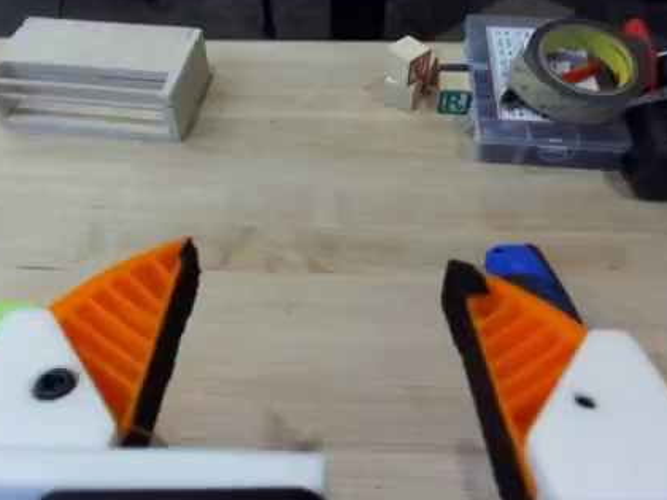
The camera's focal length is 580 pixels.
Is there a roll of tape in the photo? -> Yes, there is a roll of tape in the photo.
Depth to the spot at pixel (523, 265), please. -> That's 42.0 cm.
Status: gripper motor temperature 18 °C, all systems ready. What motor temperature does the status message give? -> The status message gives a gripper motor temperature of 18 °C.
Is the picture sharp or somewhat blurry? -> The picture is somewhat blurry, with soft edges and little fine detail.
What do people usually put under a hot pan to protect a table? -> A trivet or heat-resistant mat
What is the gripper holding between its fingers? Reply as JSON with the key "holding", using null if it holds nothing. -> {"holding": null}
